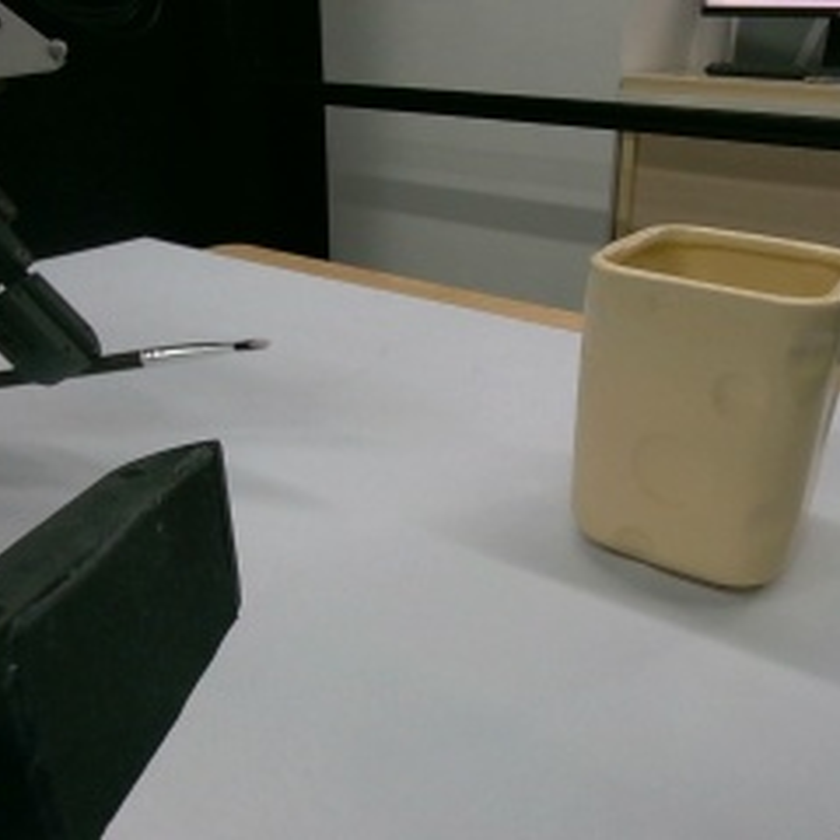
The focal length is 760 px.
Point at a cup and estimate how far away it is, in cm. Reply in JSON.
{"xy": [719, 306], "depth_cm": 22.3}
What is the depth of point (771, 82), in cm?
138.9
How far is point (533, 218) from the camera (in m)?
1.649
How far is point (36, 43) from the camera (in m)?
0.273
